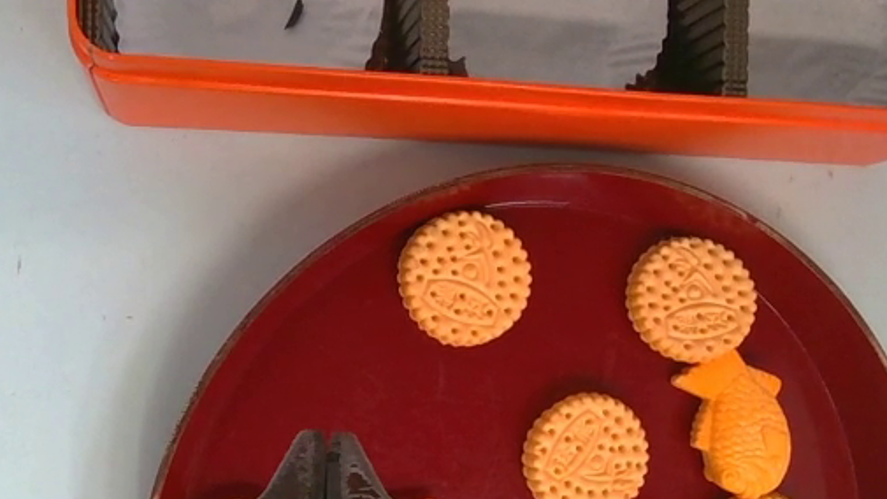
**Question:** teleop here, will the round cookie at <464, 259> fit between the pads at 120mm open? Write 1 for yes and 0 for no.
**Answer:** 1

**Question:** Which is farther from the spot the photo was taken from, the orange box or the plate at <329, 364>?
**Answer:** In this photo, of the orange box and the plate at <329, 364>, the more distant one is the plate.

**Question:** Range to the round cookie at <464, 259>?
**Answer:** The round cookie at <464, 259> has a depth from the camera of 268mm.

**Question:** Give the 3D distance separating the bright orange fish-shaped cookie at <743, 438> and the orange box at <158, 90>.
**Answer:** A string stretched from the bright orange fish-shaped cookie at <743, 438> to the orange box at <158, 90> would measure 239mm.

